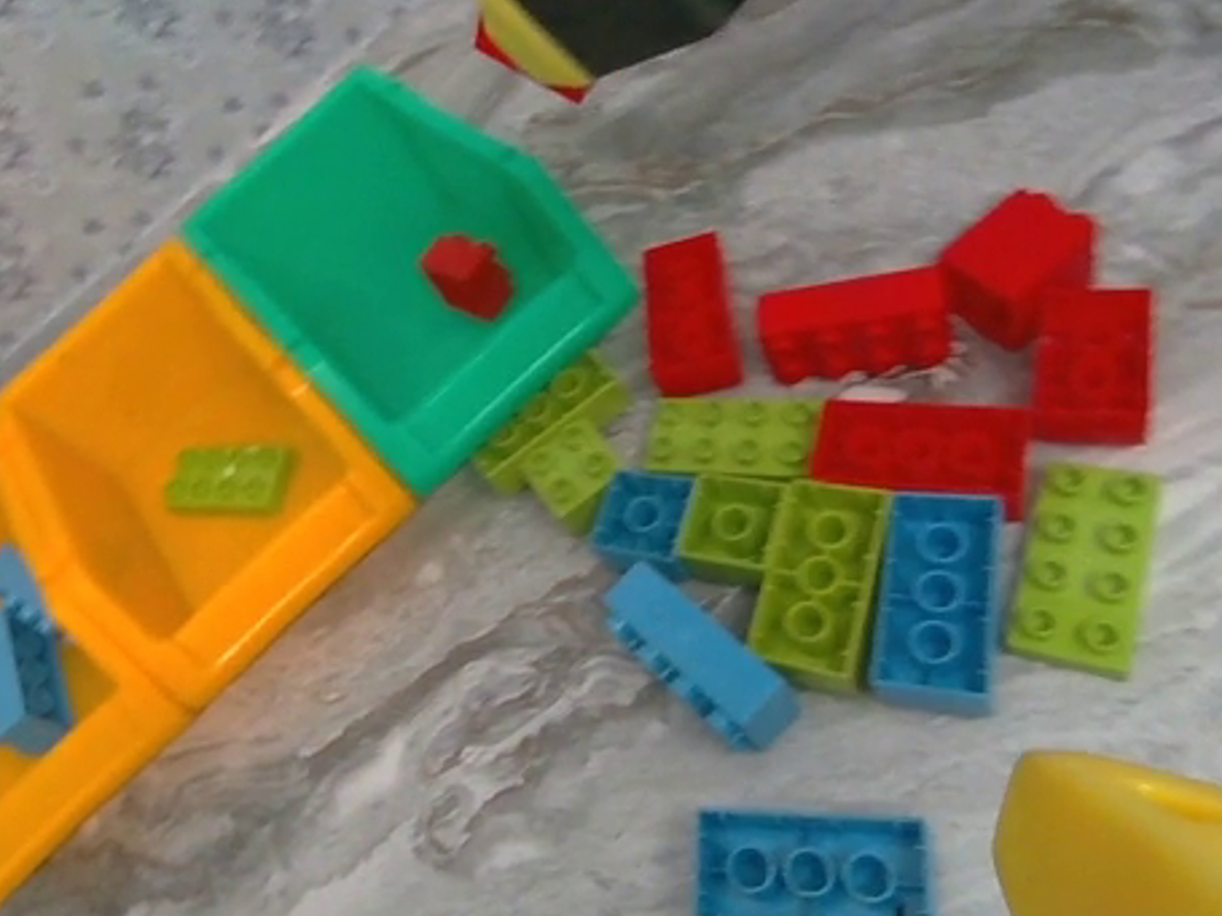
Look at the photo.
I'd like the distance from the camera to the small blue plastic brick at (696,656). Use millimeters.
328 mm.
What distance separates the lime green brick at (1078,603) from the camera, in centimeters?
30.9 cm.
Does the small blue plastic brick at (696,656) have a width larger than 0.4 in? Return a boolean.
True
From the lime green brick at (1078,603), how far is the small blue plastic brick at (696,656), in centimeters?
11.2 cm.
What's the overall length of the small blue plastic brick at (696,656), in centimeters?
6.8 cm.
